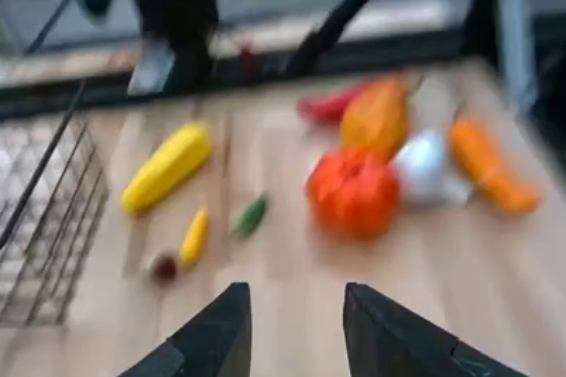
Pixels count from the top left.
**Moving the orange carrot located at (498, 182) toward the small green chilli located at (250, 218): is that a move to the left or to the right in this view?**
left

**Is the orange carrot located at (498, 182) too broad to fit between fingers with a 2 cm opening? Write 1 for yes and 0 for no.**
1

